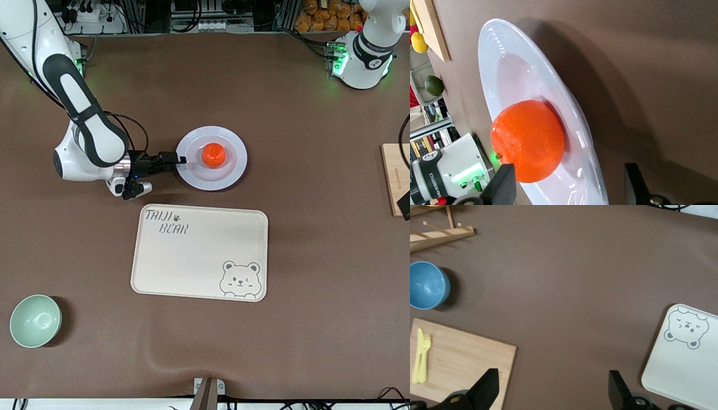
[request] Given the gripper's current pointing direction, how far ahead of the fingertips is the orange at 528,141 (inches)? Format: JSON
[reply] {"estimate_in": 1.9}
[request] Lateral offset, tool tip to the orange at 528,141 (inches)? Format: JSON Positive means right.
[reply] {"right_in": -1.4}
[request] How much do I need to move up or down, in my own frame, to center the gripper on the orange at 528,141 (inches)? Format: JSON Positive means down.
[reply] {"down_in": -0.1}
